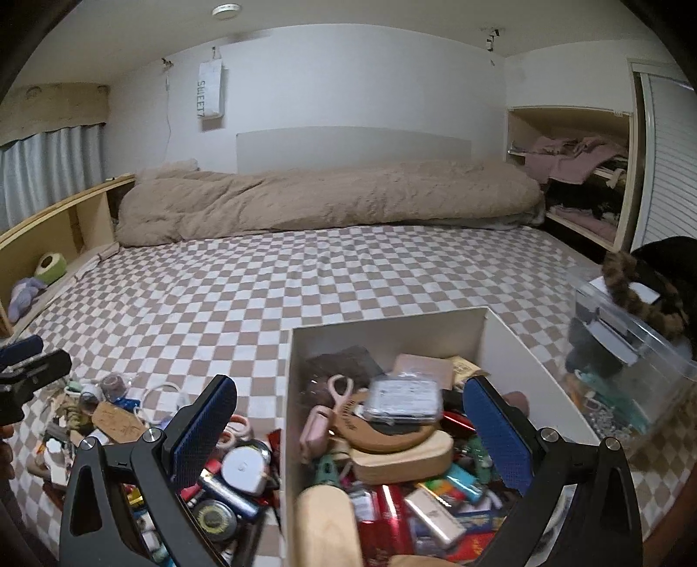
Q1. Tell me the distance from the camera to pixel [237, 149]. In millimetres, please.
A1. Roughly 1030mm from the viewpoint.

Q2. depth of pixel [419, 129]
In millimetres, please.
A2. 1065mm, roughly.

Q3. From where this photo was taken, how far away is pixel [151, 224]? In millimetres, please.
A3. Looks like 832mm.

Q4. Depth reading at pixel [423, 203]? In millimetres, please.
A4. I'd estimate 901mm.

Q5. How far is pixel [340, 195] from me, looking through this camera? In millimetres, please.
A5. Roughly 910mm from the viewpoint.

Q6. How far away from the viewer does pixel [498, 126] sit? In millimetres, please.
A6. It's roughly 1053mm from the lens.

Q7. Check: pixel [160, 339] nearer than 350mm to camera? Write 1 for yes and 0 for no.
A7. 0

